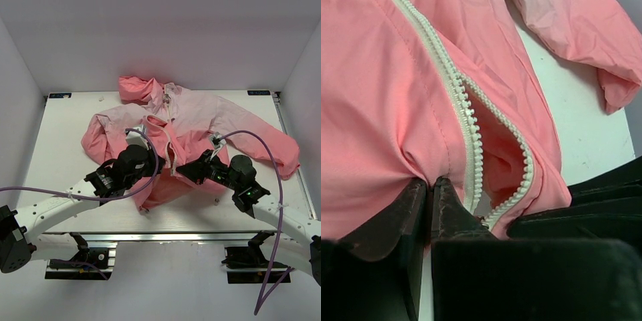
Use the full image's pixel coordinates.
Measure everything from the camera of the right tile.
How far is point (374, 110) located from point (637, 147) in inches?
24.78

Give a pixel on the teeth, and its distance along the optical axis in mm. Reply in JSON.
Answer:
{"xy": [463, 99], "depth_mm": 148}

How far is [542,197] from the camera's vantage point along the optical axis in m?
0.18

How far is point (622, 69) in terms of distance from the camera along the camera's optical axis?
532mm

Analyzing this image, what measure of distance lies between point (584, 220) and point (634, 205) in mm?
25

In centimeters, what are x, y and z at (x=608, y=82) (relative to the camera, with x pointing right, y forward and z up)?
(20.7, 57.2, 12.8)

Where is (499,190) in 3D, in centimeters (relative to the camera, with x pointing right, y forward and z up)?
(0.9, 18.7, -1.6)

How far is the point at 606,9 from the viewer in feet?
1.90

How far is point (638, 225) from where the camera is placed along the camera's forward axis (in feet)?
0.58

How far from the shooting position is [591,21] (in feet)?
1.79

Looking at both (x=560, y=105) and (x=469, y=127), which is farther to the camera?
(x=560, y=105)

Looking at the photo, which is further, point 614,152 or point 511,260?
point 614,152

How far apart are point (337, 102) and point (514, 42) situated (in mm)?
336

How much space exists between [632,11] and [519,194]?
61.2 cm

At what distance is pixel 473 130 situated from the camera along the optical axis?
0.14 m

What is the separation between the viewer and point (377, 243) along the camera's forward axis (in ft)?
0.25

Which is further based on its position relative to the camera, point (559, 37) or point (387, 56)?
point (559, 37)

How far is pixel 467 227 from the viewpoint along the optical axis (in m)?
0.09
